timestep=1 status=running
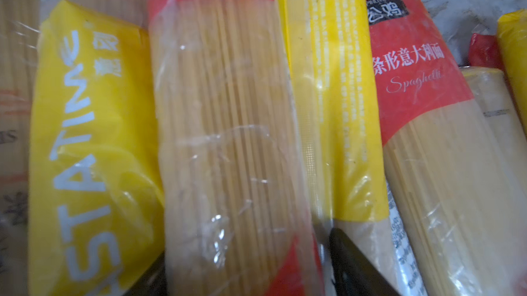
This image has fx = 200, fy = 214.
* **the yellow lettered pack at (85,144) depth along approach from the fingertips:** 0.7 cm
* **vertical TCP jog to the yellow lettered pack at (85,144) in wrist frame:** 4.8 cm up
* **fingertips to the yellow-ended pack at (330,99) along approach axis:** 2.6 cm
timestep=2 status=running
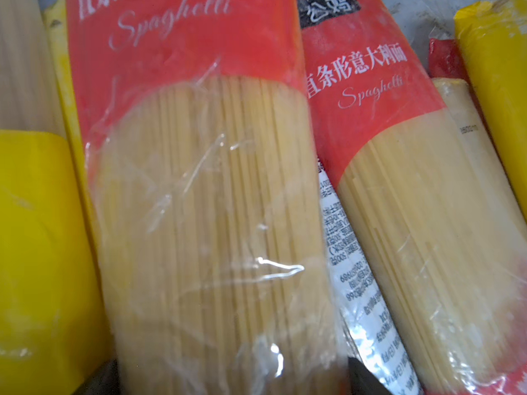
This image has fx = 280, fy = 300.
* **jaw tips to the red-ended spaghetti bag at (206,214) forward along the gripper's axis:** 0.7 cm
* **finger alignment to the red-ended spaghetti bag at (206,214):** 0.6 cm left, 5.5 cm up
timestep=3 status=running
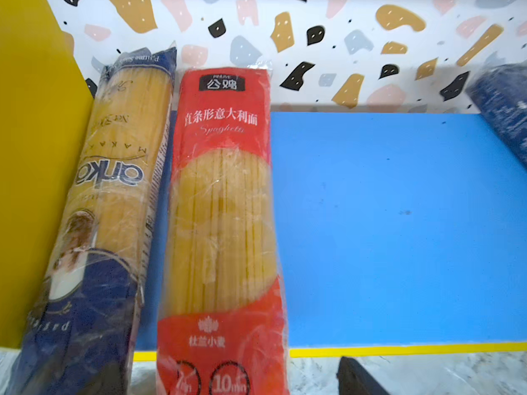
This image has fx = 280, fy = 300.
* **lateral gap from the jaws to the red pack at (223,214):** 0.5 cm left
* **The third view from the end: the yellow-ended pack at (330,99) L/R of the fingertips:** Right
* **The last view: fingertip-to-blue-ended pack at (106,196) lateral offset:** 8.4 cm left
